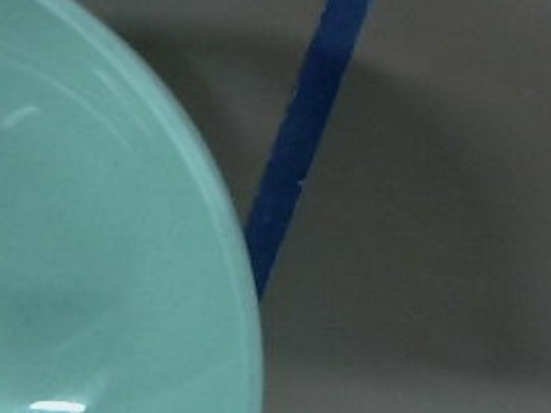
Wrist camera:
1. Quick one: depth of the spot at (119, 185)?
20.6 cm.
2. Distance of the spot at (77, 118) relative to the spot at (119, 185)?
1.7 cm.
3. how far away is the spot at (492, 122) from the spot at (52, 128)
9.8 cm.
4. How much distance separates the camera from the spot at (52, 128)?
20.4 cm.
